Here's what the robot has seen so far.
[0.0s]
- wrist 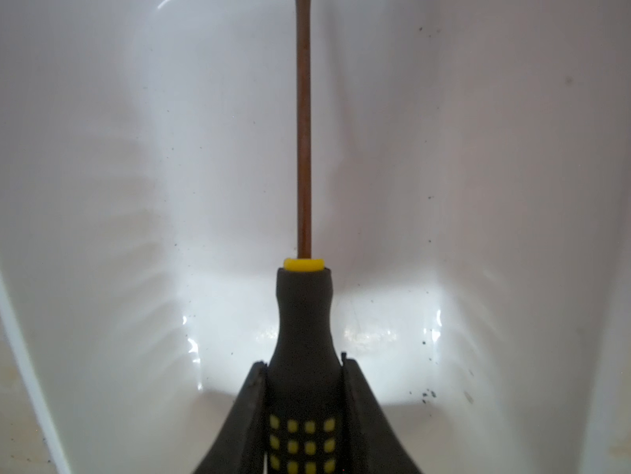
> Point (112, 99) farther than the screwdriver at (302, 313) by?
Around 2.1 cm, I think.
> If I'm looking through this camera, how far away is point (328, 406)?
Depth: 7.2 cm.
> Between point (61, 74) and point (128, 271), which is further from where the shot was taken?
Point (128, 271) is further.
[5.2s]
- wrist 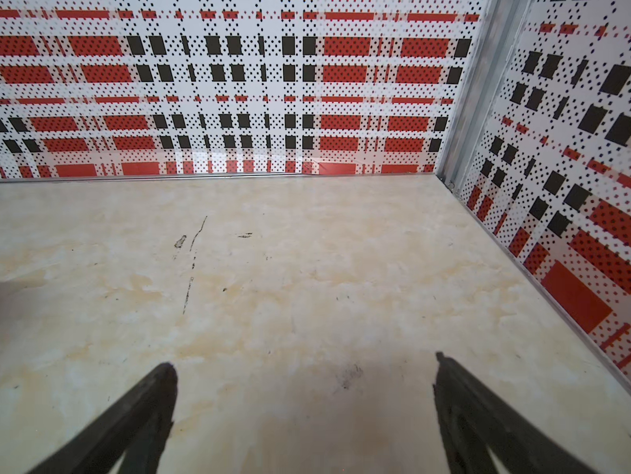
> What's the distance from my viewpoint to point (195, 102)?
Approximately 41.1 cm.
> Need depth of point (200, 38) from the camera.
Its depth is about 36.4 cm.
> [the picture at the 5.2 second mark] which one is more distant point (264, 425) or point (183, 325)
Point (183, 325).
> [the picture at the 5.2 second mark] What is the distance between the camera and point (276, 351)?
Somewhere near 22.0 cm.
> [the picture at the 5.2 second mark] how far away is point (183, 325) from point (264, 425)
About 11.1 cm, straight-line.
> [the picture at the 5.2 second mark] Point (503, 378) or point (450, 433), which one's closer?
Point (450, 433) is nearer.
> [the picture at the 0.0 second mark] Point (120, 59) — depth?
Its depth is about 10.4 cm.
